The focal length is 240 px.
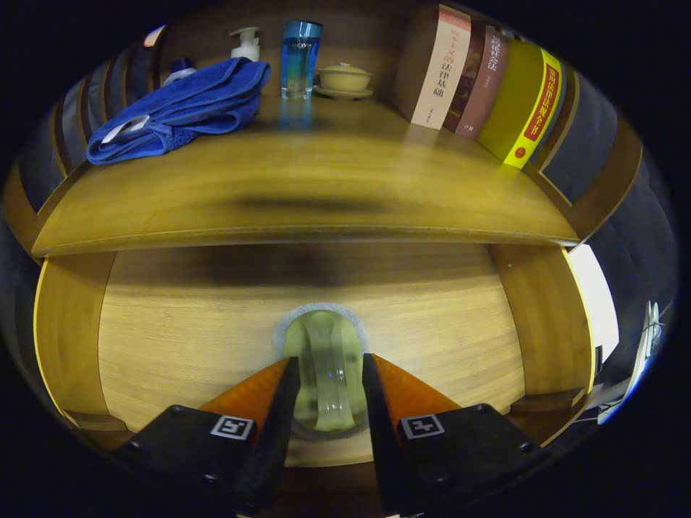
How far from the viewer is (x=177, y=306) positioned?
17.8 cm

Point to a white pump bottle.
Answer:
[245,43]

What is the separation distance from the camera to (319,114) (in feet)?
0.630

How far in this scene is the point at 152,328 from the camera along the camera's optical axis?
0.161 meters

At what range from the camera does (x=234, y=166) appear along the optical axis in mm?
118

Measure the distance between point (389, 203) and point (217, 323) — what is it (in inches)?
7.02

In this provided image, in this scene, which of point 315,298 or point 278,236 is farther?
point 315,298

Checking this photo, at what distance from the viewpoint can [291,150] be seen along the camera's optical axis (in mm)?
135

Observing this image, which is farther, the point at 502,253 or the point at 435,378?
the point at 502,253

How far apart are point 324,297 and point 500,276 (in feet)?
0.730

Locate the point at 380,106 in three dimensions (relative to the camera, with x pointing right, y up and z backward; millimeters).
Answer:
(50, 233, -245)

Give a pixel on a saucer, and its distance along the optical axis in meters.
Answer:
(343, 94), 0.241 meters

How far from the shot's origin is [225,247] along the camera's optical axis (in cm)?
22.1

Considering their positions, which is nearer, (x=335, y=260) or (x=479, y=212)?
(x=479, y=212)

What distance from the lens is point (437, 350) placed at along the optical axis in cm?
19.6

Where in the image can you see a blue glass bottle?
[300,57]

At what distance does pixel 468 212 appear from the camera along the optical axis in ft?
0.399

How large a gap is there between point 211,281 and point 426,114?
305 millimetres

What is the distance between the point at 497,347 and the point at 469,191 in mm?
197

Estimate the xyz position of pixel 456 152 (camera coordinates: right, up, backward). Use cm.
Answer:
(10.4, 11.3, -17.9)

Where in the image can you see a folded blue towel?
[180,111]

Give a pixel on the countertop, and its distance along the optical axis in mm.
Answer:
(295, 194), 108 mm
